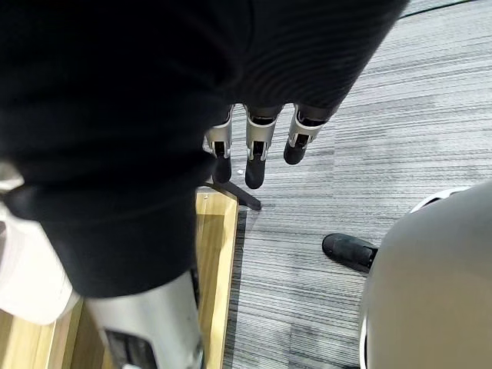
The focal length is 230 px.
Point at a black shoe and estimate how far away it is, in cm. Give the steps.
Pixel: (354, 253)
Edges: (342, 264), (353, 237)
Apparent size = √((353 − 342)² + (264 − 237)²) = 29 px
Real size ≈ 6.6 cm
Distance from the camera = focal length × real size / apparent size = 230 × 6.6 / 29 = 52.3 cm
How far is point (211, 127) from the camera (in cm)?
6.2
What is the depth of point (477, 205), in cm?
11.5
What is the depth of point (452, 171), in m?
0.472
